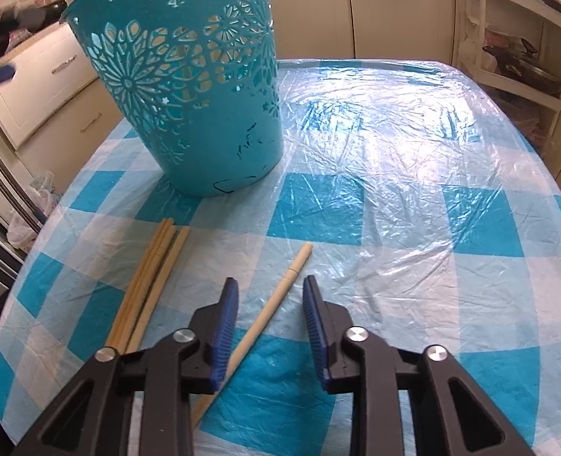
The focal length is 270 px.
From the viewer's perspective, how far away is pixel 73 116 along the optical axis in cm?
82.3

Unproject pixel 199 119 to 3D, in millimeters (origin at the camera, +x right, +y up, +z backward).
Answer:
(-44, 58, -130)

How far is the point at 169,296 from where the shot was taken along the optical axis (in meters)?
0.137

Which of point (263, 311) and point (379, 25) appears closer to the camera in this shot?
point (263, 311)

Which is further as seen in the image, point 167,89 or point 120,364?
point 167,89

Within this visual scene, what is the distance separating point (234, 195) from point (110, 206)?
0.120m

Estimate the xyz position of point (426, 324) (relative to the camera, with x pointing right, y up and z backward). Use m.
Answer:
(0.069, -0.045, -0.105)

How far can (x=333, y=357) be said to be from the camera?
0.238 feet

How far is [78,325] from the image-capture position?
0.130 meters

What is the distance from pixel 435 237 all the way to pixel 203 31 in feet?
0.527

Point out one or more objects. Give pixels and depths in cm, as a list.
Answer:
- single chopstick [273, 307]: 12.5 cm

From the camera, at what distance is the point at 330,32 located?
739 millimetres

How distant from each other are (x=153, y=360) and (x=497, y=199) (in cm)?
20.7

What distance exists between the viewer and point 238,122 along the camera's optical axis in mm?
142

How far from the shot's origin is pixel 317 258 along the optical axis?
0.140 metres

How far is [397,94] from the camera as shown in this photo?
0.761 ft

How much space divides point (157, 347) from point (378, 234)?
12.2 centimetres

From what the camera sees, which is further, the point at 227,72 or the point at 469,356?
the point at 227,72
